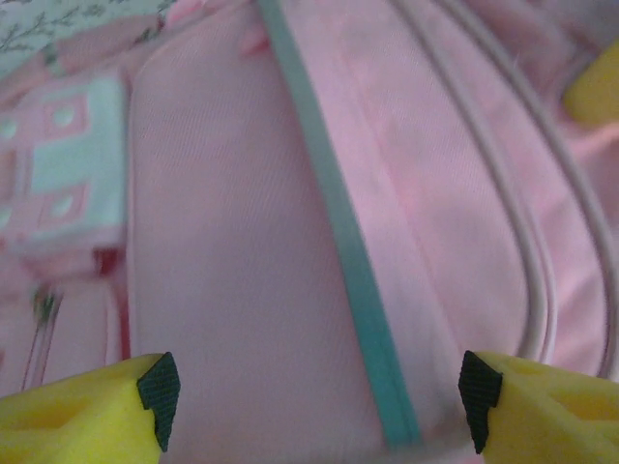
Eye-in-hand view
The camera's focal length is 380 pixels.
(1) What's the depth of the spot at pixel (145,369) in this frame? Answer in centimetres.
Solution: 8.0 cm
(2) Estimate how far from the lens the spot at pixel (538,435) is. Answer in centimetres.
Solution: 6.4 cm
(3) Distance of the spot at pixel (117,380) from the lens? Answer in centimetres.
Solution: 7.6 cm
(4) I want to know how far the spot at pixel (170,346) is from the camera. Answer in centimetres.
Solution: 16.1 cm
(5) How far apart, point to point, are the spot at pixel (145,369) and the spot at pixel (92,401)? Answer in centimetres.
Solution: 1.3 cm
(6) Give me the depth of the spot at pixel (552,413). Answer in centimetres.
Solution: 6.2 cm
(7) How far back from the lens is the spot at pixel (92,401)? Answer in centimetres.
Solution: 6.9 cm
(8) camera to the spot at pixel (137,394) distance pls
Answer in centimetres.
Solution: 7.5 cm
